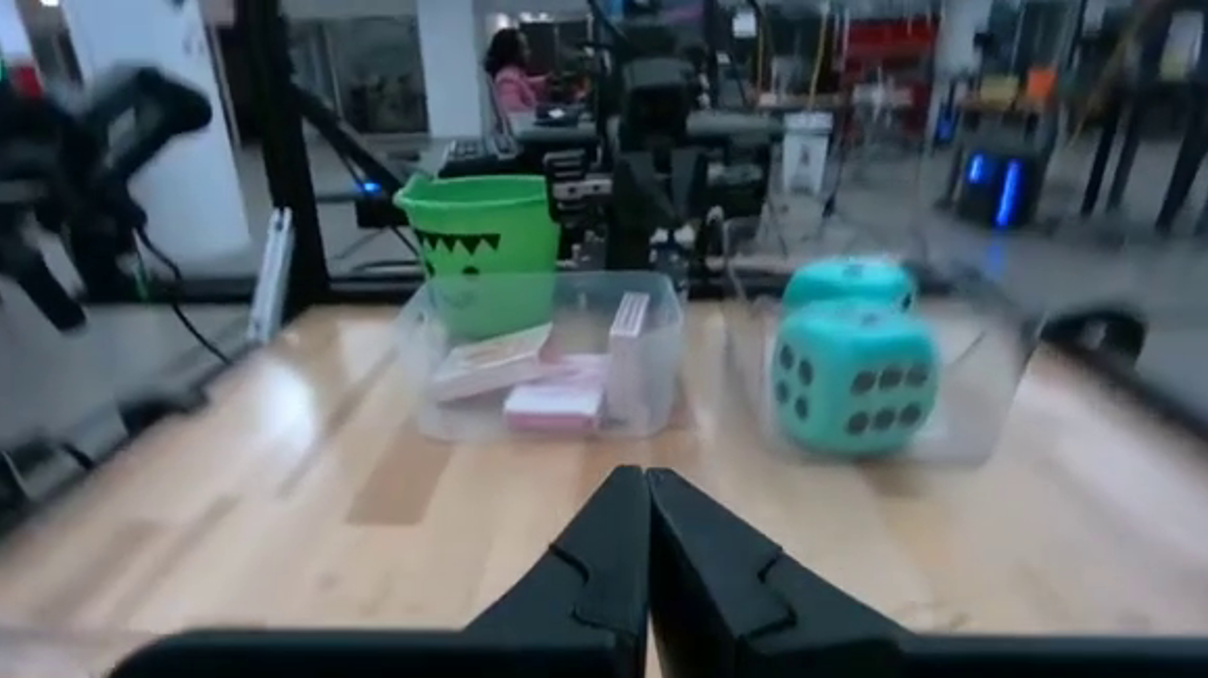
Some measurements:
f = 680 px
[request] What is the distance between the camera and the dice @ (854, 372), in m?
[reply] 0.412 m
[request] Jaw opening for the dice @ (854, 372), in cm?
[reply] 10.3 cm
